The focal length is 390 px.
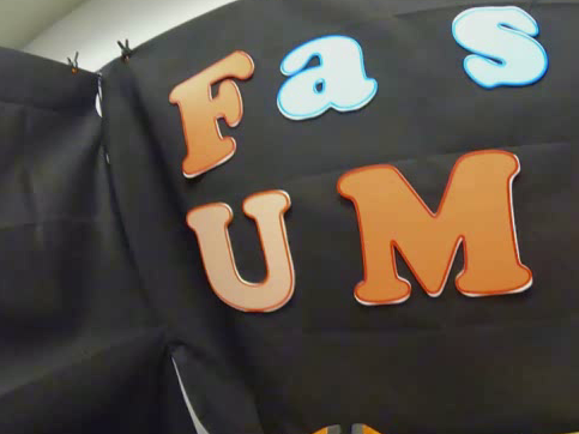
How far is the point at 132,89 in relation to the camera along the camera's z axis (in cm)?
118.7

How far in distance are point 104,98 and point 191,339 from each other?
39.24 inches

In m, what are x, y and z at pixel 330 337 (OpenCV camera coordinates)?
(0.089, 0.310, 0.826)

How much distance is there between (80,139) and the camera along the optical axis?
1105mm

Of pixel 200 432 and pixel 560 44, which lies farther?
pixel 200 432

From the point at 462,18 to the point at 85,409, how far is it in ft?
4.474

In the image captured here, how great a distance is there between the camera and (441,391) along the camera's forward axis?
26.87 inches

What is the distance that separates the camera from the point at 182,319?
3.673 feet

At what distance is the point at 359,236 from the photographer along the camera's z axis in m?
0.776

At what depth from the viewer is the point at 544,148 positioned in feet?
1.920

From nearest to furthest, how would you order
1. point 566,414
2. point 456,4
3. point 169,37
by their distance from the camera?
point 566,414, point 456,4, point 169,37

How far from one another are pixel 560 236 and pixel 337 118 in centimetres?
53.1

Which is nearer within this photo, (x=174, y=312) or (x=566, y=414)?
(x=566, y=414)

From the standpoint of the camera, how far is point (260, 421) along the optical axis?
1.063m

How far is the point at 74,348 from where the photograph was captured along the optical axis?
80.8 centimetres

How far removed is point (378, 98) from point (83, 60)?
1278 mm

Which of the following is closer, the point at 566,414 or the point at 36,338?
the point at 566,414

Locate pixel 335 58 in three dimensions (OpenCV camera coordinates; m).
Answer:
(0.091, -0.417, 0.807)

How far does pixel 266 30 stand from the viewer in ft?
3.038

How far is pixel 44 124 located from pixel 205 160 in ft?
1.831

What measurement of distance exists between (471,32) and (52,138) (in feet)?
3.770

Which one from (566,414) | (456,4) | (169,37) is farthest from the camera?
(169,37)

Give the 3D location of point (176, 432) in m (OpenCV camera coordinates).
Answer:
(-0.403, 0.781, 1.040)
